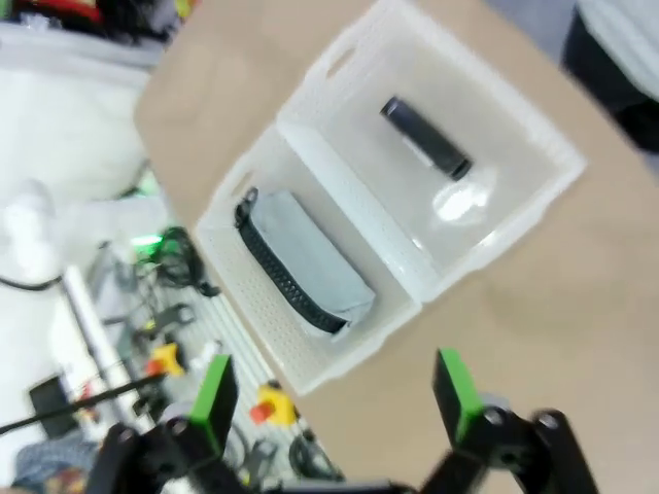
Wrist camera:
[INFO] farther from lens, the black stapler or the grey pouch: grey pouch
